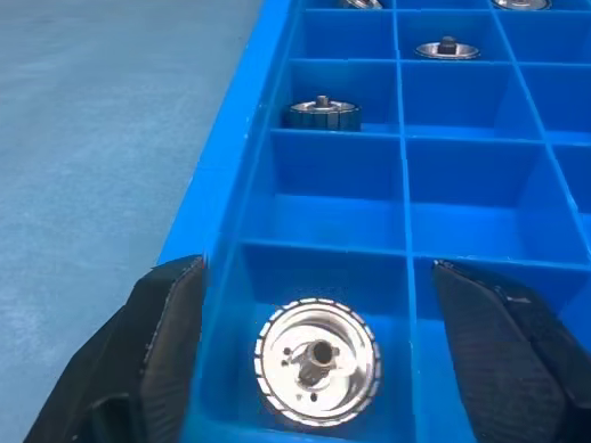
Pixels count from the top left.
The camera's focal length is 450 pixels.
Q: In this photo, does the roller located at (317,363) lie less than 0.2 meters from the point the shot was taken from?
(A) Yes
(B) No
A: A
Q: In this photo, does the surface at (248,305) lie less than 0.3 meters from the point the shot was taken from?
(A) No
(B) Yes
A: B
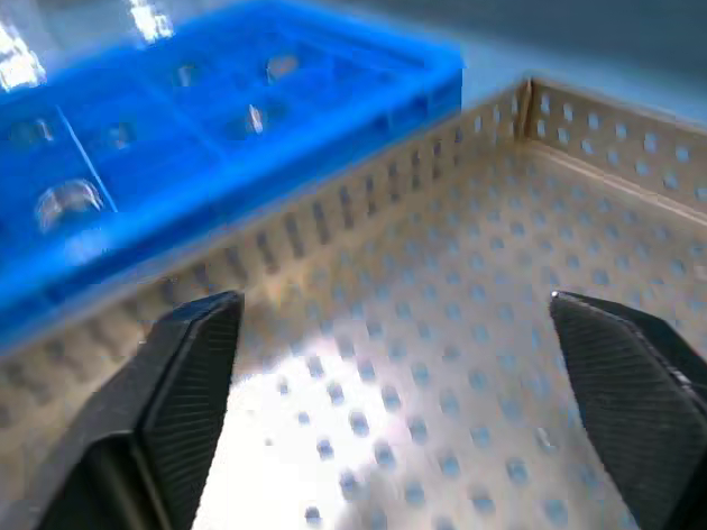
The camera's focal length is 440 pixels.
Q: In this photo, does the surface at (495,99) lie less than 0.11 meters from the point the shot was taken from?
(A) Yes
(B) No
A: B
Q: In this photo, does the surface at (449,299) lie less than 0.4 meters from the point the shot was taken from?
(A) No
(B) Yes
A: B
